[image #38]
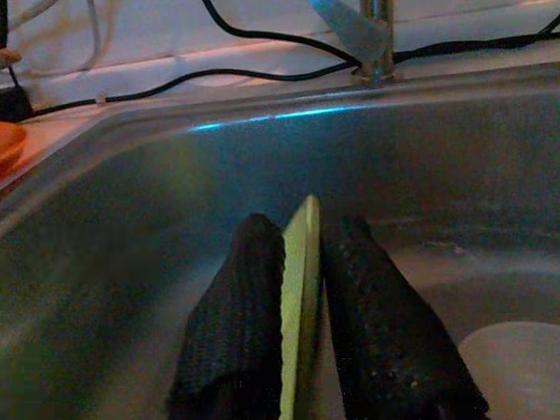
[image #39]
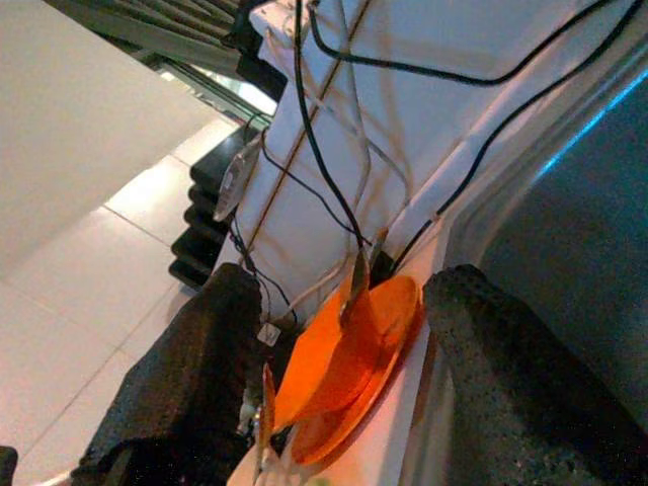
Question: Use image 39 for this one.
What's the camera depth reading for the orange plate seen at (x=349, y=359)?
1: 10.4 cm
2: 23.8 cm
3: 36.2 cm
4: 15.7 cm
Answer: 3: 36.2 cm

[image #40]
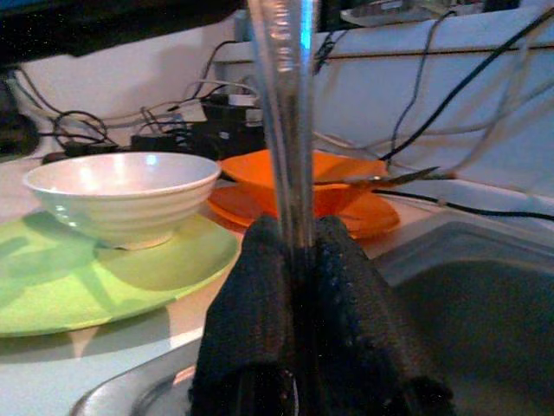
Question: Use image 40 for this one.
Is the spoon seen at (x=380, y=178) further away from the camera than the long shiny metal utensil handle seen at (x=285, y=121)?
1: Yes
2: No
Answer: 1: Yes

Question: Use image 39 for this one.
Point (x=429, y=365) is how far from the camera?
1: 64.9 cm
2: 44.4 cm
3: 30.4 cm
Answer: 3: 30.4 cm

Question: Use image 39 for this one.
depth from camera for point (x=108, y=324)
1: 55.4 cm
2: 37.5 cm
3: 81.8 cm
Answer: 3: 81.8 cm

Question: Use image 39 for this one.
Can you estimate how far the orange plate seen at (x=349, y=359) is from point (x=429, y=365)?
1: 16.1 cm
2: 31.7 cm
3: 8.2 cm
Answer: 3: 8.2 cm

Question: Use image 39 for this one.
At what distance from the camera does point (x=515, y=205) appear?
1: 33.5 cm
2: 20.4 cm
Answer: 1: 33.5 cm

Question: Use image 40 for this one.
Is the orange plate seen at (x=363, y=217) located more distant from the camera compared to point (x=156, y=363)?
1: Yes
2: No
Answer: 1: Yes

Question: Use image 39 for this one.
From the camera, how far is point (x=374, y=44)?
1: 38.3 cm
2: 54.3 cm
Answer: 1: 38.3 cm

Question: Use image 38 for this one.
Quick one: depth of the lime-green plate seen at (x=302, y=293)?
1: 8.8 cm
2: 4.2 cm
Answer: 1: 8.8 cm

